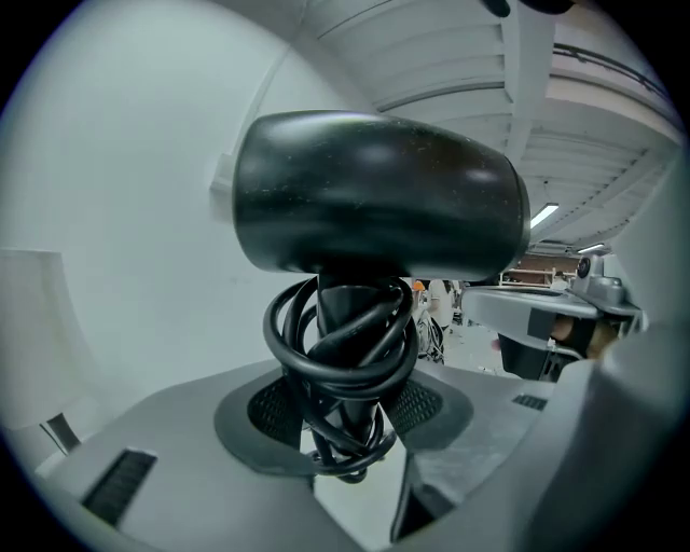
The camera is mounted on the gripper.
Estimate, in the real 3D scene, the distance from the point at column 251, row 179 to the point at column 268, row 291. ~0.447 meters.
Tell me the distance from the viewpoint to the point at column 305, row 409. ~0.077 meters.
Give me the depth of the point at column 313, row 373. ~0.067 meters.
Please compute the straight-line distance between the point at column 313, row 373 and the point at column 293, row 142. ~0.092 meters.
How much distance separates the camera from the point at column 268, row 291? ~0.450 meters.
